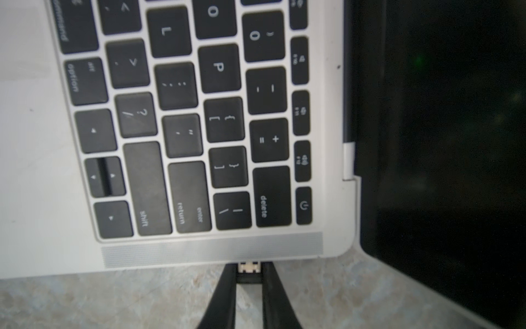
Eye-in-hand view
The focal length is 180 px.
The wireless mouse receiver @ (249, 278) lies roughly 0.5 cm from the fingertips.
